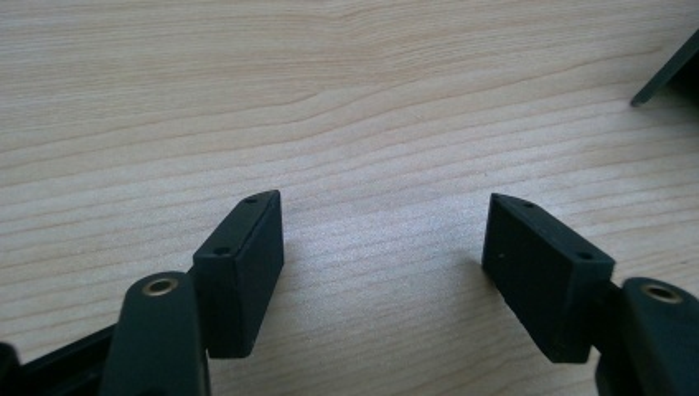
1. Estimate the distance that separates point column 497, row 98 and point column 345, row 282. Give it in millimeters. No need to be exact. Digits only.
98
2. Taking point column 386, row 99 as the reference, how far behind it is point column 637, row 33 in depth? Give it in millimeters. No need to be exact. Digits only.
24
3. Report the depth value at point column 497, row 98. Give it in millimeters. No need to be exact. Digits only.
146
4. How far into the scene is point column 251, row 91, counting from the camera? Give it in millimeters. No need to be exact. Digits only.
145
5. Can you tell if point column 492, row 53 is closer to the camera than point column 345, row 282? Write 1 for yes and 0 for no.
0
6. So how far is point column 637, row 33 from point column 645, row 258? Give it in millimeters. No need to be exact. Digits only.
119
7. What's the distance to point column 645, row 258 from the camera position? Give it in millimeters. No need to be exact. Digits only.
113
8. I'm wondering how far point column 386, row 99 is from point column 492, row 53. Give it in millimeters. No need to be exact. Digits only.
57
